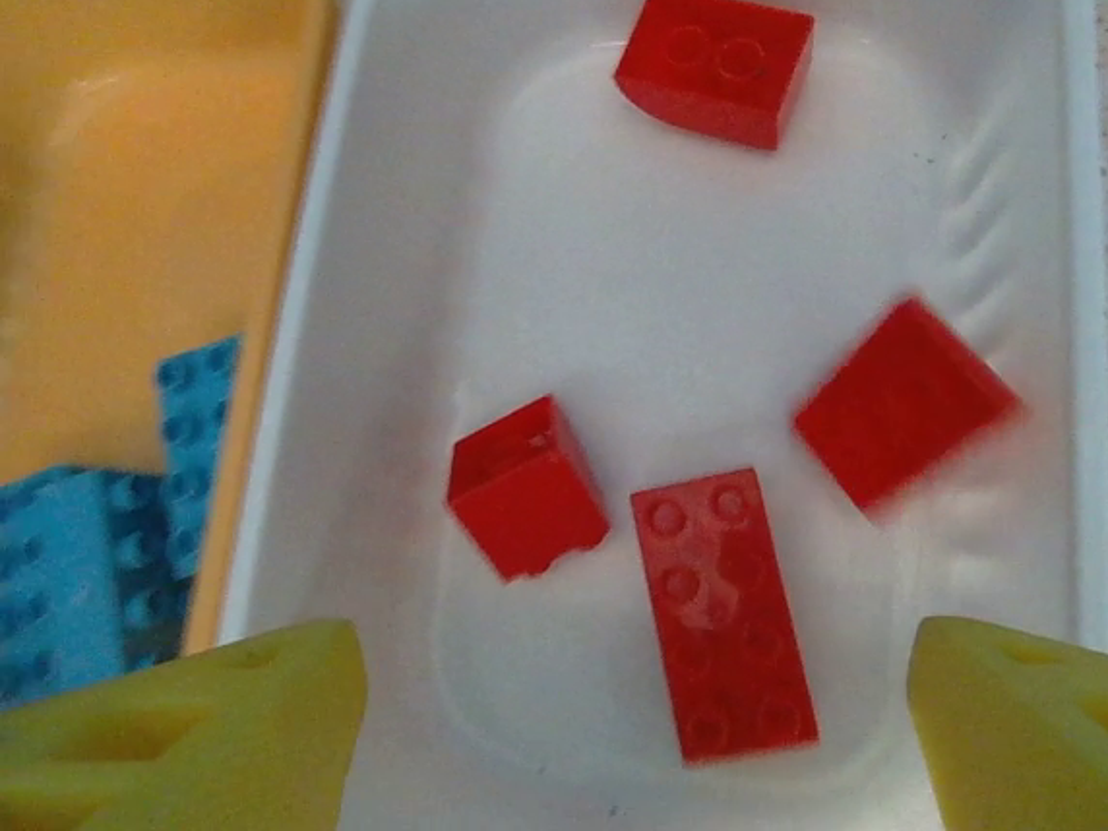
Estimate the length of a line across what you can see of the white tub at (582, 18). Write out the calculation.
True span ≈ 16.3 cm
Opposite edges: (272, 366), (1105, 366)
Span in pixels = 1105 - 272 = 833 px
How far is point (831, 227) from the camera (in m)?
0.21
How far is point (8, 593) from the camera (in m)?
0.21
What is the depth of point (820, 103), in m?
0.22
